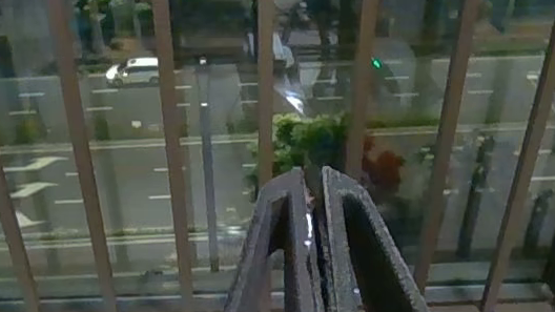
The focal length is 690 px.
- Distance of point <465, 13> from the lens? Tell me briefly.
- 91.4 cm from the camera.
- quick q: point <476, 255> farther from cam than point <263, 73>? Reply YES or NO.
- YES
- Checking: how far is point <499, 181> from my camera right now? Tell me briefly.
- The camera is 106.5 cm from point <499, 181>.
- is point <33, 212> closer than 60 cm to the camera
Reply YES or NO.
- NO
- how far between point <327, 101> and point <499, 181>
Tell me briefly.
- 31.0 cm
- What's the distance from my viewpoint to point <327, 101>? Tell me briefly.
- About 97.2 cm.
